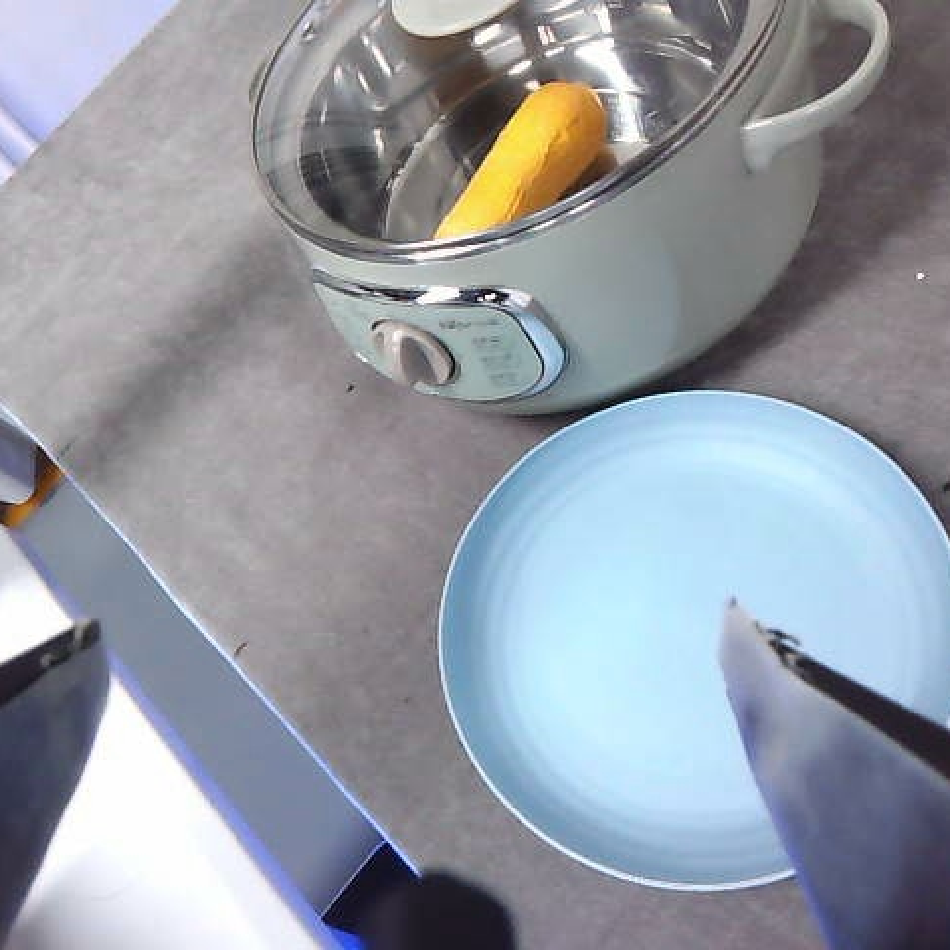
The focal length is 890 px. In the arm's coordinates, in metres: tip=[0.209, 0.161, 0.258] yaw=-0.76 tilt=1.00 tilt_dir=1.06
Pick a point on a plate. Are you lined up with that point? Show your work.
Plate: at (705, 634)
Going straight down, the gripper lands at: (653, 886)
Offset right in the picture ≈ 0.032 m
Offset up in the picture ≈ 0.093 m
Picture right, in the arm's axes = (cos(yaw), sin(yaw)) = (cos(-0.76), sin(-0.76)) = (0.725, -0.689)
Picture up, in the arm's axes = (-sin(yaw), cos(yaw)) = (0.689, 0.725)
Move = offset right × picture right + offset up × picture up = 0.032 × (0.725, -0.689) + 0.093 × (0.689, 0.725) = (0.087, 0.045) m
Goal = tip + move = (0.209, 0.161) + (0.087, 0.045) = (0.296, 0.206) m
Distance to move = √(0.087² + 0.045²) = 0.098 m
Lined up (within 0.02 m)? 0.098 ≥ 0.02, so no
